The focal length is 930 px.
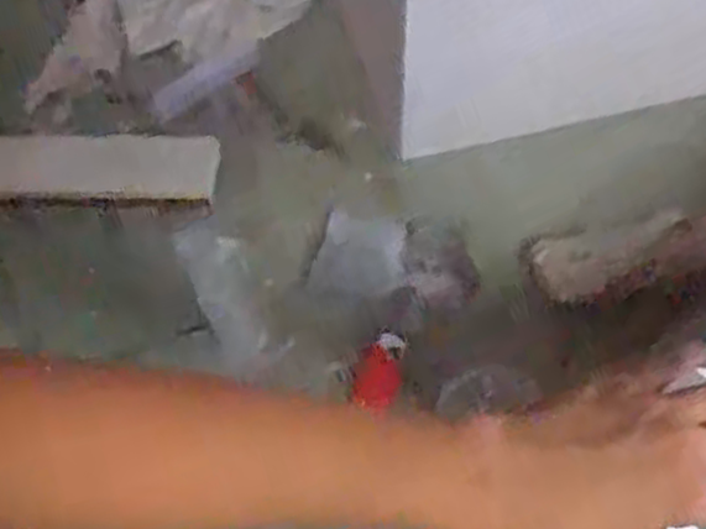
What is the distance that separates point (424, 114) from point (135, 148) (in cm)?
26.3

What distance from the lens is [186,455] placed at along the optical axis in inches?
15.10

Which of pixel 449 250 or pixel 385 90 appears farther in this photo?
pixel 385 90

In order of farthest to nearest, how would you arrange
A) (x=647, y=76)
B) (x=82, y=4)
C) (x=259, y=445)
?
(x=82, y=4) → (x=647, y=76) → (x=259, y=445)

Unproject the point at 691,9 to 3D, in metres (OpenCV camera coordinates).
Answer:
(0.296, -0.224, 0.822)

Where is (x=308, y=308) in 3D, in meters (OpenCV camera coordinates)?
(-0.038, 0.037, 0.786)

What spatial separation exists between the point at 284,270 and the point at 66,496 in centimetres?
44.1

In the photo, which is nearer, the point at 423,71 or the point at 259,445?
the point at 259,445

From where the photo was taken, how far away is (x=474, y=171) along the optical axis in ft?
2.960

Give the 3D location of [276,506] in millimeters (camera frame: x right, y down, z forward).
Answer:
(-33, 103, 396)

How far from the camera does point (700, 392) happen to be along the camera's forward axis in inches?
17.43

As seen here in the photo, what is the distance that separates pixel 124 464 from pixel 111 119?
634mm

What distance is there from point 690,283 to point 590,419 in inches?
14.73

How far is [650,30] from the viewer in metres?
0.831

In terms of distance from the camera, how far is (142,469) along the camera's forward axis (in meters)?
0.381

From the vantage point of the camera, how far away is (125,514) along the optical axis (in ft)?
1.266

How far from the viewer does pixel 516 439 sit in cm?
41.1

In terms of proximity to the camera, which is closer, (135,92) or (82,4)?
(135,92)

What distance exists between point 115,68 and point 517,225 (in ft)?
1.413

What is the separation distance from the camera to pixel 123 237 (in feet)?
2.692

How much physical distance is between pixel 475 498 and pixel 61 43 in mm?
766

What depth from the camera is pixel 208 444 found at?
1.262 feet

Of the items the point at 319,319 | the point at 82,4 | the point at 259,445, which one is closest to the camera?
the point at 259,445
